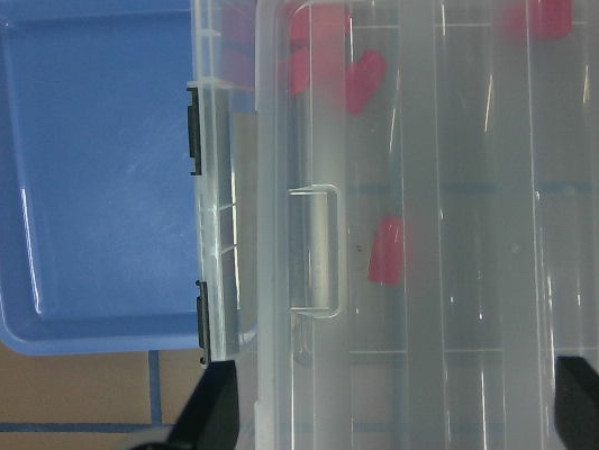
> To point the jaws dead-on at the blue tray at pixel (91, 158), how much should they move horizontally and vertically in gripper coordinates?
25.7 cm to the left, 4.3 cm up
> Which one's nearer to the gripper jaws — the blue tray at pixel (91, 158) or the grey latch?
the grey latch
